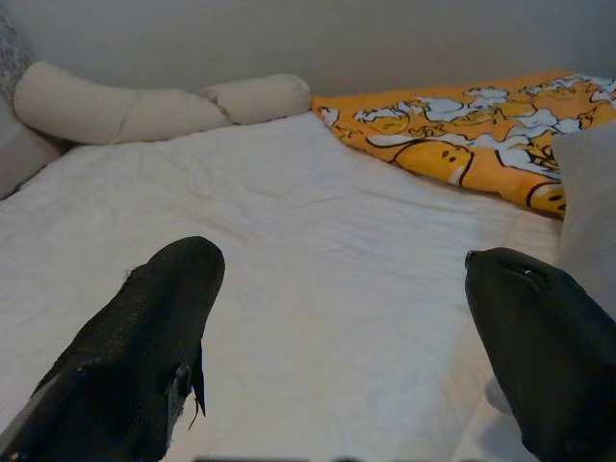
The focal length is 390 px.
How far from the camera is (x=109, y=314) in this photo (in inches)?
2.61

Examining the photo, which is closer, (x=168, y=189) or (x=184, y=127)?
(x=168, y=189)

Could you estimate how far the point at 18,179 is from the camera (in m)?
0.843

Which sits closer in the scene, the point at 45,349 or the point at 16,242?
the point at 45,349

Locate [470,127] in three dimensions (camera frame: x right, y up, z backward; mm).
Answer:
(346, 230, -850)

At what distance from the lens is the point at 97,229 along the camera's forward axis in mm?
635

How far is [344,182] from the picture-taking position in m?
0.709

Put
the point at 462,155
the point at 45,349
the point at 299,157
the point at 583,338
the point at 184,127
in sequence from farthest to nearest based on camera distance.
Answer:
the point at 184,127 → the point at 299,157 → the point at 462,155 → the point at 45,349 → the point at 583,338

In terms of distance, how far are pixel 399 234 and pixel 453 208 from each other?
0.109 m

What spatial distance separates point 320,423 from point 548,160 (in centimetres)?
52.5

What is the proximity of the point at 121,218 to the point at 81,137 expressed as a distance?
49.0 centimetres

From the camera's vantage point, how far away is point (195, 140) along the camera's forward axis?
0.983 metres

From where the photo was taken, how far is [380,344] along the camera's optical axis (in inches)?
15.02

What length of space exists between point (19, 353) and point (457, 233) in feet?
1.770

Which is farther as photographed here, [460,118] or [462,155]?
[460,118]

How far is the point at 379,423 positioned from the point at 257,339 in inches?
5.89

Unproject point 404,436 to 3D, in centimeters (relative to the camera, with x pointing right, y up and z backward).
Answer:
(7.2, -15.8, -30.1)

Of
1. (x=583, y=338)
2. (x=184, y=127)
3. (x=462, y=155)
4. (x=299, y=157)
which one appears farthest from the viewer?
(x=184, y=127)

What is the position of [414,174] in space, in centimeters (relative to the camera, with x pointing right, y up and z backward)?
(18.5, 10.4, -70.5)

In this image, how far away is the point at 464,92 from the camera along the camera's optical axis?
1110 mm

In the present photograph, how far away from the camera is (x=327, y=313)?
1.401 feet

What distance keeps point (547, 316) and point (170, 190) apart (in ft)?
2.474

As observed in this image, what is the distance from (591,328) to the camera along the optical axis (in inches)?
2.52
